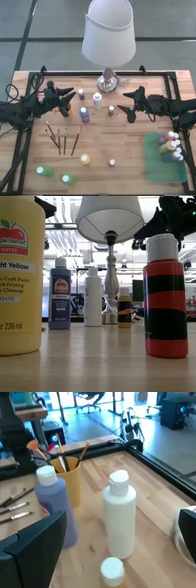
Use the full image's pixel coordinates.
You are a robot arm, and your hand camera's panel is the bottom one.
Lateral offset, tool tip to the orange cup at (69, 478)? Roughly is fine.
0.10 metres to the left
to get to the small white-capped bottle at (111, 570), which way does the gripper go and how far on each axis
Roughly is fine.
0.01 metres to the left, 0.10 metres down and 0.06 metres forward
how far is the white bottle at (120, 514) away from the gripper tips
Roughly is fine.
0.15 metres
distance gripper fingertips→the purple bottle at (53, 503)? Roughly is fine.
0.20 metres
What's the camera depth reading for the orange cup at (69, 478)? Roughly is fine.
0.39 metres
